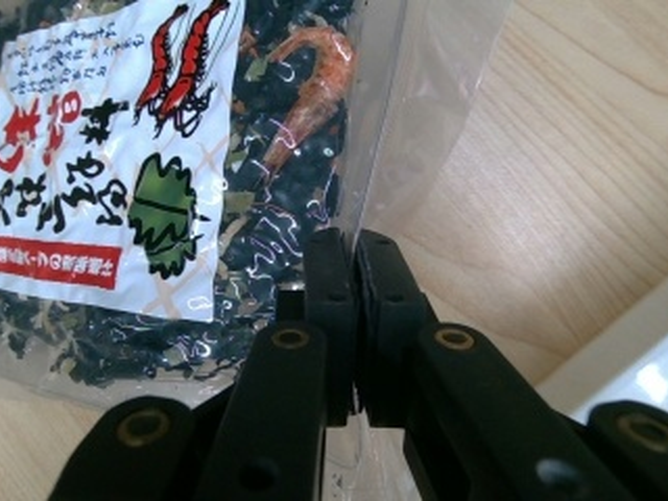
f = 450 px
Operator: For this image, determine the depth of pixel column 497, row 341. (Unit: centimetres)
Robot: roughly 18.1 centimetres
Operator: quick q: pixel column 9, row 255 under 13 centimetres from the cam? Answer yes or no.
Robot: no
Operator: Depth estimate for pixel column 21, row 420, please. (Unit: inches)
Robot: roughly 7.2 inches
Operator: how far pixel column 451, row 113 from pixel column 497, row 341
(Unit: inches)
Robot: roughly 3.6 inches
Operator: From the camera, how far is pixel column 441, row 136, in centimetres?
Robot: roughly 18.6 centimetres
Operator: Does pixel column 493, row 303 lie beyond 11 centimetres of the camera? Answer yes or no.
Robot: yes
